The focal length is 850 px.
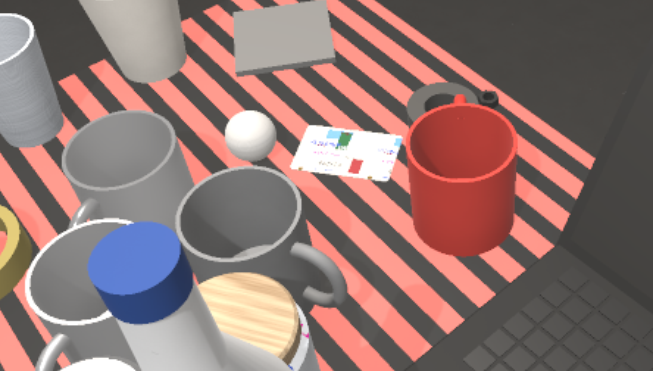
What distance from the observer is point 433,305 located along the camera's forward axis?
24.18 inches

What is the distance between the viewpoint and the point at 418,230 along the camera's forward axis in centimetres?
65.2

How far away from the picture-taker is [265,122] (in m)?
0.715

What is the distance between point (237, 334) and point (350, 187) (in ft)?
0.770

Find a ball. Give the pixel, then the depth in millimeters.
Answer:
(250,136), 707 millimeters

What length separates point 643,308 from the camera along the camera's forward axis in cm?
57.3

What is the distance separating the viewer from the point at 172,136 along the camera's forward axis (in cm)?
65.4

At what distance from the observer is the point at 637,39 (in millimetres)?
2051

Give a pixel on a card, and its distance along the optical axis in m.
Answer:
(347, 153), 0.728 m

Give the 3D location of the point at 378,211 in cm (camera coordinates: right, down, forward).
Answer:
(4.2, 2.1, 68.2)

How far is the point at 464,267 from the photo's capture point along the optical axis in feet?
2.077

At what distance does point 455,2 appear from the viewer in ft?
7.355

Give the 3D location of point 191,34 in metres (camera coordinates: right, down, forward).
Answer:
(-0.132, -0.150, 0.870)

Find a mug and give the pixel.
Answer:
(124,161)
